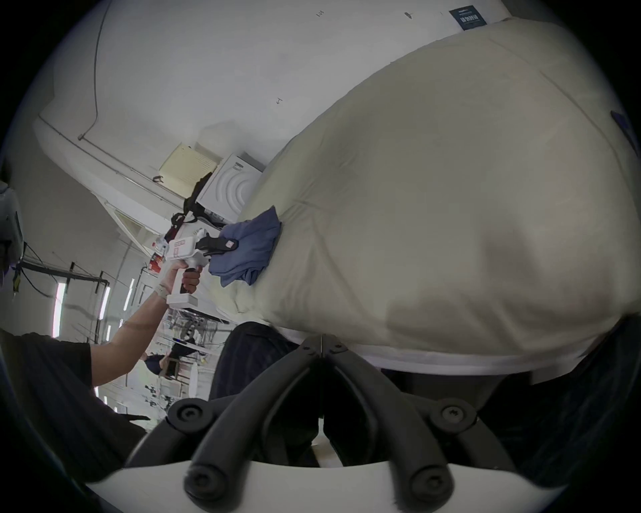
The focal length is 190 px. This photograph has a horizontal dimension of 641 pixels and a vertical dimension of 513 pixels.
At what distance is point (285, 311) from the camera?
305 millimetres

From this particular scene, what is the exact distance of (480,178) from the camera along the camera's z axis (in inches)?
5.45

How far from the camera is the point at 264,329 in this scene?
379 millimetres

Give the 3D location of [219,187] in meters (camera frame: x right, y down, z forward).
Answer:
(-0.749, -0.517, 1.222)

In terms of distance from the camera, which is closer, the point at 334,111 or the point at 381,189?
the point at 381,189

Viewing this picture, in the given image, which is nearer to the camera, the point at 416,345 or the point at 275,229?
the point at 416,345

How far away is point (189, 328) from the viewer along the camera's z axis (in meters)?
3.051

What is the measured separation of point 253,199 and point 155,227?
208.0cm

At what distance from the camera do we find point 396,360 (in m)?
0.186

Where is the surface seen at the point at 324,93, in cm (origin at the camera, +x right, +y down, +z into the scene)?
(2.0, -100.4, 87.9)

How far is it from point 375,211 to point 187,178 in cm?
169.1

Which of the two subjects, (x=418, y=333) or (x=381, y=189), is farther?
(x=381, y=189)

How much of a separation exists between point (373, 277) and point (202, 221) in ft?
4.209

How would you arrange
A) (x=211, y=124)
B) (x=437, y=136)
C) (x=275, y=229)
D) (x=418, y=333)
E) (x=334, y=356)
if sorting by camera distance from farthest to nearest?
(x=211, y=124) > (x=275, y=229) > (x=437, y=136) > (x=418, y=333) > (x=334, y=356)

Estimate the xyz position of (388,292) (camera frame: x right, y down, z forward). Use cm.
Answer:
(6.7, 3.6, 17.9)

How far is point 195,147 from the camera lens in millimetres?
1428

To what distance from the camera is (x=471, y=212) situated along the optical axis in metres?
0.138

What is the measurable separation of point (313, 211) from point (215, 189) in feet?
3.919

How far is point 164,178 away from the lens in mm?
1167

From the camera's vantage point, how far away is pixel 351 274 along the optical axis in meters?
0.224

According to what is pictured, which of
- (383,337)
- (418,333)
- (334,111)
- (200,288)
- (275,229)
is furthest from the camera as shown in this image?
(200,288)

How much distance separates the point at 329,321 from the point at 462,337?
15.6cm

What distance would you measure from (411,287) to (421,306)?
0.069 feet
